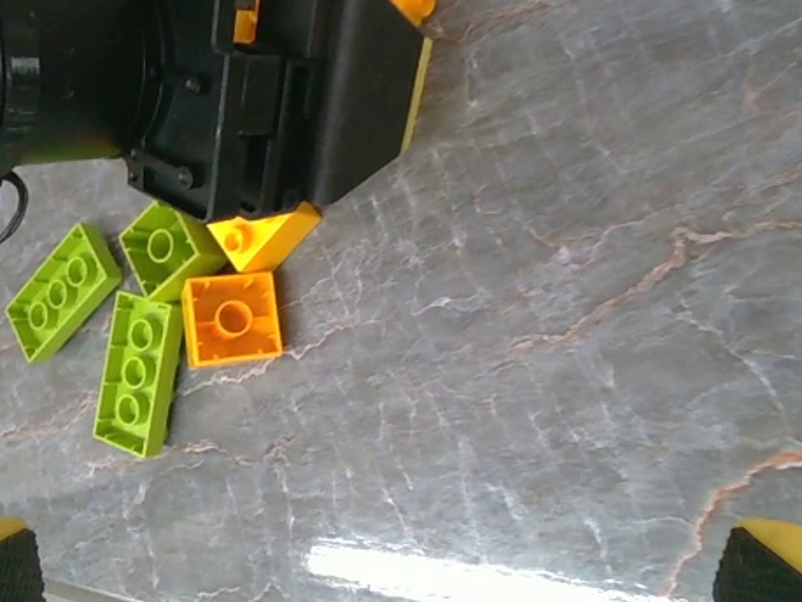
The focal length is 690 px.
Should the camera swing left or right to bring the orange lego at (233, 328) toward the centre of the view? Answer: left
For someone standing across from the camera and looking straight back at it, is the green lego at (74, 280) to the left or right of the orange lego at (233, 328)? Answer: right
